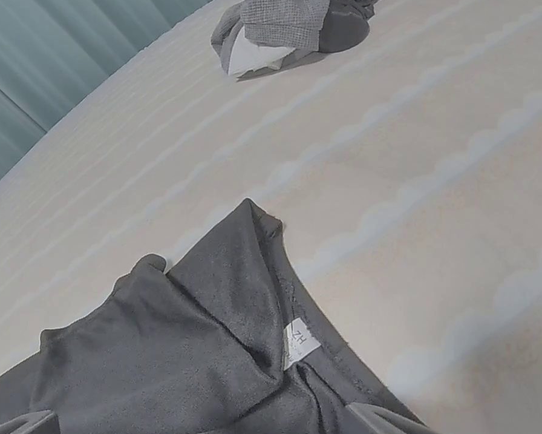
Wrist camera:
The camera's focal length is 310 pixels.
1. Given 700 millimetres, is the spot at [149, 207] nearer the camera than that? Return a boolean.
true
2. Please give distance of the spot at [403, 292] from the spot at [9, 110].
about 1700 millimetres
3. Distance between the spot at [453, 318] and the spot at [69, 315] please
about 288 millimetres
4. Could you check which is nearer to the camera, the spot at [9, 110] or the spot at [69, 315]?
the spot at [69, 315]
